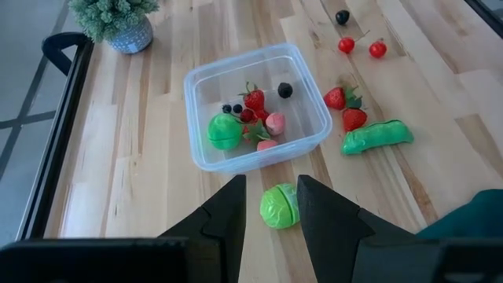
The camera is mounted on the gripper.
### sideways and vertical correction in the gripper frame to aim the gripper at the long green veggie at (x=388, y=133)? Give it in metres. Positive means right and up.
0.162, -0.042

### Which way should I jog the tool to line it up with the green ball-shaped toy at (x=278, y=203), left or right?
right

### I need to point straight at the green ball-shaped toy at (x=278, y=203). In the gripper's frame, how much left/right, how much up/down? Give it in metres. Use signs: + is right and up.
0.018, -0.107

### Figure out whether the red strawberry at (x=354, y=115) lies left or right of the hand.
right

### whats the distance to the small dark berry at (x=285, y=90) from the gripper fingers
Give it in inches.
11.8

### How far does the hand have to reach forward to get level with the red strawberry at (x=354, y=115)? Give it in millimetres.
238

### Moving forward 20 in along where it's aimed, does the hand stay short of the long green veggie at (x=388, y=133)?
Nope.

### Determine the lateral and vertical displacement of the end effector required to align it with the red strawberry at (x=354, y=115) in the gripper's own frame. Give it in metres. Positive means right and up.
0.124, -0.024

